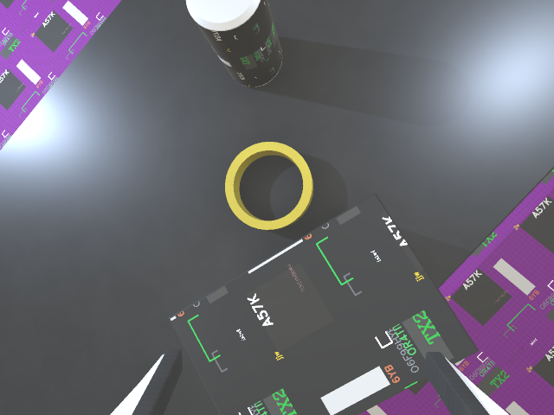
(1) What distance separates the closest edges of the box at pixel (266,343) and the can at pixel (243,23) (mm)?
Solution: 174 millimetres
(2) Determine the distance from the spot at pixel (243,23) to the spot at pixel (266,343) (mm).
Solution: 245 millimetres
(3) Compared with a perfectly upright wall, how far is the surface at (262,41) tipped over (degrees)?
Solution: 0°
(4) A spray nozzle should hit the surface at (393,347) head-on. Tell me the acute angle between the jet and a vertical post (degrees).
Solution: 0°
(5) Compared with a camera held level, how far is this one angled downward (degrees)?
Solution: 80°
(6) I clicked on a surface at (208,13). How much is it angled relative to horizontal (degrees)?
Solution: 0°
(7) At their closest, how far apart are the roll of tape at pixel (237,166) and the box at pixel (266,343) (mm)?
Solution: 21 millimetres
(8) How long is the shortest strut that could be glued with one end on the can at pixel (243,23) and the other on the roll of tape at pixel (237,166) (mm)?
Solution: 71 millimetres
